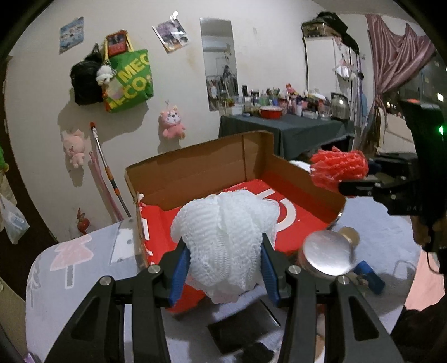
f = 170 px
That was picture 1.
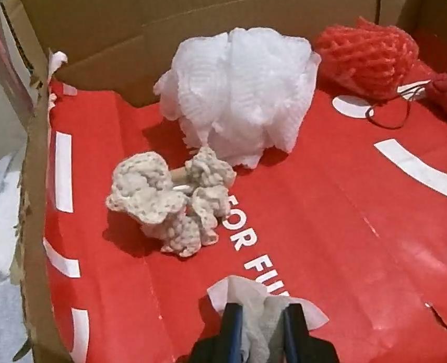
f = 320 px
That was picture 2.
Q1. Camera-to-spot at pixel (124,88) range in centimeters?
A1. 23.0

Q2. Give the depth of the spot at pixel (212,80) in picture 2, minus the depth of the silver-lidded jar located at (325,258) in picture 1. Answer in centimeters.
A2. 3.6

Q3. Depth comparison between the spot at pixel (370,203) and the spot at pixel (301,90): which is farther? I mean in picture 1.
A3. spot at pixel (301,90)

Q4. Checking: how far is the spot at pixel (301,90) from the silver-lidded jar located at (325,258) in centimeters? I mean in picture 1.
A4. 210.7

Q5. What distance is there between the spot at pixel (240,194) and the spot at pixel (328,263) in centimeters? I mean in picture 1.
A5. 10.1

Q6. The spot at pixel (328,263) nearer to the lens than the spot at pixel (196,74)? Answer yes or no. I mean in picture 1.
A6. yes

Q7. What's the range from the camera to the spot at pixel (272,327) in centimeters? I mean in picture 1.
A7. 16.9

